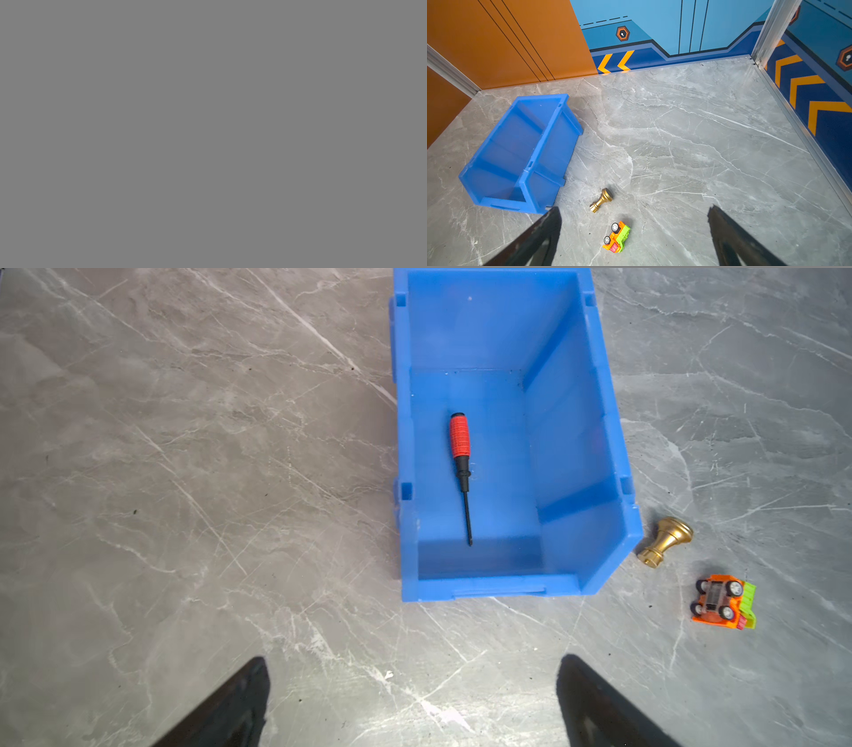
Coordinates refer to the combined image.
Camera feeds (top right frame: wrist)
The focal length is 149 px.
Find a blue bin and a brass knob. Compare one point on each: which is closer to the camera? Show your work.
Blue bin: pixel (526, 174), depth ≈ 26.1 cm
Brass knob: pixel (600, 202), depth ≈ 31.0 cm
Depths: 26.1 < 31.0
Answer: blue bin
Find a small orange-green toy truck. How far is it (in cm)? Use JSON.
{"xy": [617, 236], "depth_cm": 26.3}
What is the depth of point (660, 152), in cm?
36.5
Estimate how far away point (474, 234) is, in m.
0.336
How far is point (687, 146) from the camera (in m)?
0.360
